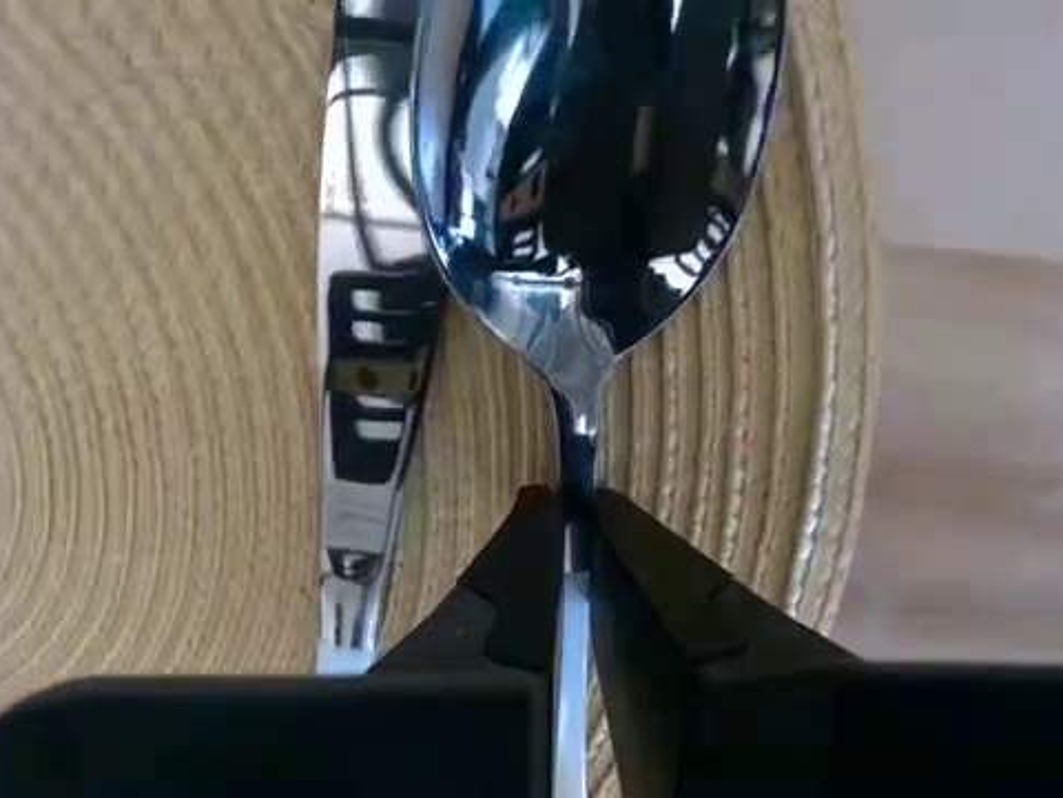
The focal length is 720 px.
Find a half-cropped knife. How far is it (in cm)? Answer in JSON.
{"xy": [379, 284], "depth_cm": 10.0}
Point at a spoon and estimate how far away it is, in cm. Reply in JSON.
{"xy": [594, 100], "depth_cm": 8.7}
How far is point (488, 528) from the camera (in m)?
0.114
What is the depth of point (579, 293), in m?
0.094
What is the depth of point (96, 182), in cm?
10.8
